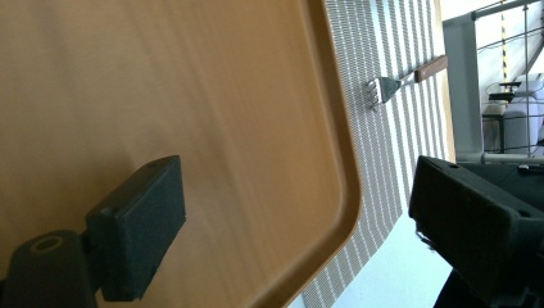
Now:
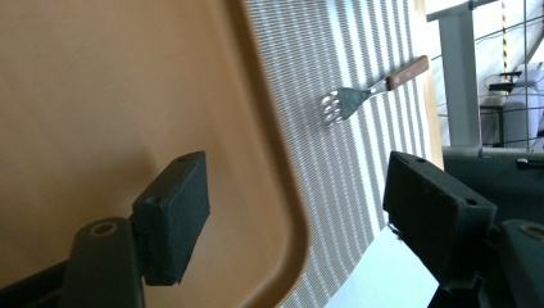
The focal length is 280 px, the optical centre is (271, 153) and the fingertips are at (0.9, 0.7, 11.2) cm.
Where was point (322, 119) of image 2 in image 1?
[366, 102]
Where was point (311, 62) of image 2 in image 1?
[359, 53]
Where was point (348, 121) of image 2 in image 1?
[384, 106]
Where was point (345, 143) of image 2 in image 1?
[382, 124]
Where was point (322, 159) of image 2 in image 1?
[365, 136]
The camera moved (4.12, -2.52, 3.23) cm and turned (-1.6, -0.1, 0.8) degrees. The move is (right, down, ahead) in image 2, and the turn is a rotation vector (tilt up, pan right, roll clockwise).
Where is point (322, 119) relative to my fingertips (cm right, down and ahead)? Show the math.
In image 1: (366, 102)
Lens distortion: small
With the camera's turn undone = (366, 102) rotated by (1.6, 0.1, -0.8) degrees = (366, 93)
Parallax in x = 366 - 322 = 44 px
Pixels from centre = 366 - 271 = 95 px
Depth = (focal length * move right - pixels from centre * move ahead) / parallax = (280 * 4.12 - 95 * 3.23) / 44 = (1153.6 - 306.85) / 44 = 846.75 / 44 = 19.2 cm
Right of the camera = (x - centre x) * depth / focal length = (322 - 271) * 19.2 / 280 = 3.5 cm
Down from the camera = (y - centre y) * depth / focal length = (119 - 153) * 19.2 / 280 = -2.3 cm
Offset = (right, down, depth) - fingertips = (3.5, -2.3, 19.2) - (0.9, 0.7, 11.2) = (2.6, -3.0, 8.0) cm
If I closed now, would that point be between the fingertips? no
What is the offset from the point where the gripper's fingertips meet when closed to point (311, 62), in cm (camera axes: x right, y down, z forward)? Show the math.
In image 1: (359, 53)
Lens distortion: small
With the camera's turn undone = (359, 53) rotated by (1.6, 0.1, -0.8) degrees = (359, 43)
Parallax in x = 359 - 311 = 48 px
Pixels from centre = 359 - 271 = 88 px
Depth = (focal length * move right - pixels from centre * move ahead) / parallax = (280 * 4.12 - 88 * 3.23) / 48 = (1153.6 - 284.24) / 48 = 869.36 / 48 = 18.1 cm
Right of the camera = (x - centre x) * depth / focal length = (311 - 271) * 18.1 / 280 = 2.6 cm
Down from the camera = (y - centre y) * depth / focal length = (62 - 153) * 18.1 / 280 = -5.9 cm
Offset = (right, down, depth) - fingertips = (2.6, -5.9, 18.1) - (0.9, 0.7, 11.2) = (1.7, -6.6, 6.9) cm
If I closed now, would that point be between the fingertips? no
